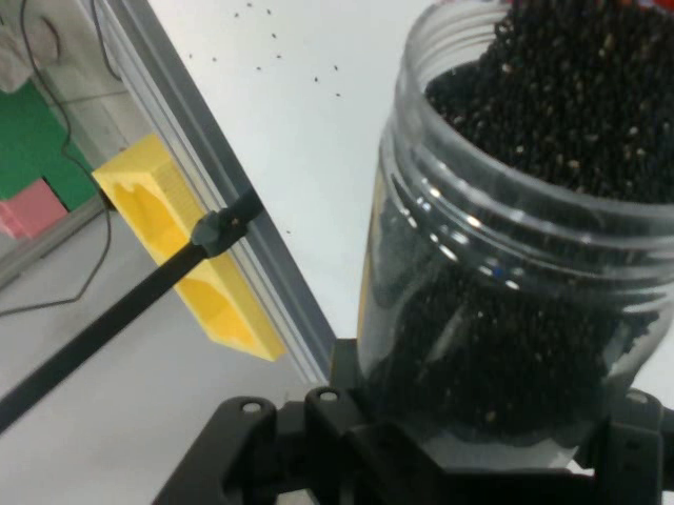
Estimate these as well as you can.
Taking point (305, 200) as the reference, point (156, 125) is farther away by 17.0cm.
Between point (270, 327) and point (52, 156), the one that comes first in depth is point (270, 327).
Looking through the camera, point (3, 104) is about 192.0cm away.
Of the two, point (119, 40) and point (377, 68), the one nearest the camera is point (377, 68).
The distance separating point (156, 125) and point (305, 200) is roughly 25.3cm.
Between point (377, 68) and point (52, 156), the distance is 192.7cm.
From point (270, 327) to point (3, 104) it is 154.3cm.
